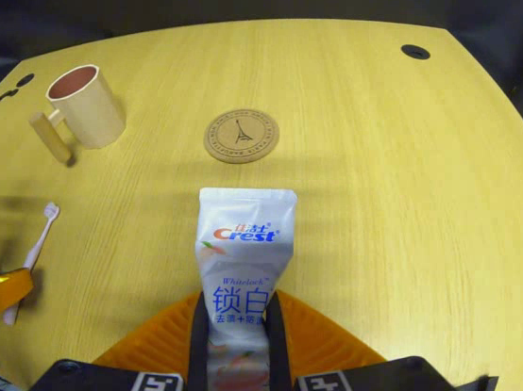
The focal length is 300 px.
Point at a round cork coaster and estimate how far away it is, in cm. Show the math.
Pixel: (244, 132)
Edge pixels: (205, 136), (278, 136)
Span in the image = 278 - 205 = 73 px
Physical span ≈ 9.2 cm
Depth = focal length · physical span / span in the image = 300 · 9.2 / 73 = 37.8 cm
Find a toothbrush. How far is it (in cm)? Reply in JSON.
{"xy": [50, 207], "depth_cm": 33.3}
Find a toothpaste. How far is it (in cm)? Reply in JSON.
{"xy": [239, 278], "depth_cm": 11.9}
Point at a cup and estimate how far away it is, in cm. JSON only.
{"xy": [79, 97], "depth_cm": 33.3}
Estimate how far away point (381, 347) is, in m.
0.19
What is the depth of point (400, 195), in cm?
28.5
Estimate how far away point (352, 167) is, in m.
0.32
